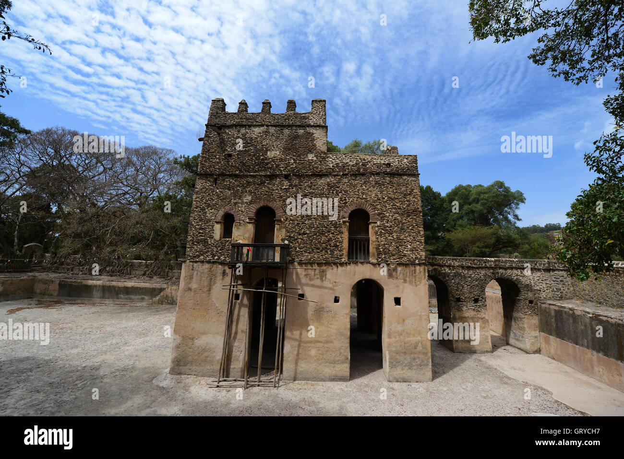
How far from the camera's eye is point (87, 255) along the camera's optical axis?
1089 inches

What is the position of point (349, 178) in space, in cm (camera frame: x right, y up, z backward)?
(171, 235, -1229)

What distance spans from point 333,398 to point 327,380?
1.31 metres

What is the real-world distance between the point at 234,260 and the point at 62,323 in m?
15.3

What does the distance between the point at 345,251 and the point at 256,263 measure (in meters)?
3.80

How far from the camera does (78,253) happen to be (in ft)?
92.7

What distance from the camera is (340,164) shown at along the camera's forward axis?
12414mm

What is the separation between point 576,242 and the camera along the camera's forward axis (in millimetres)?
7965

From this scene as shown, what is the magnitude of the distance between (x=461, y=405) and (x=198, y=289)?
10.8 m

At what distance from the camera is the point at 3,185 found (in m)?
28.8

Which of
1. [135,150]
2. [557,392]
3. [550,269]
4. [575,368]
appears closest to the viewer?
[557,392]

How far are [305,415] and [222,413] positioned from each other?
2.66 m

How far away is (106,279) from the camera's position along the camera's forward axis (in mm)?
24594

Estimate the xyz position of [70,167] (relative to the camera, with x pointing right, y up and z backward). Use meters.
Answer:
(-29.44, 7.62, -32.72)

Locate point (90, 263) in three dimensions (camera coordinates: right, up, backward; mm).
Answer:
(-22138, -3398, -26734)

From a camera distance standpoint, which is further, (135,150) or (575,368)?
(135,150)

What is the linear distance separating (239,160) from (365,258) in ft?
24.1

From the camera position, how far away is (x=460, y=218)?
4056cm

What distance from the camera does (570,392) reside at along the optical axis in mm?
10328

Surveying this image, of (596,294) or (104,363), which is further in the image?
(596,294)

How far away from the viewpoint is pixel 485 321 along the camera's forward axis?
49.5 ft
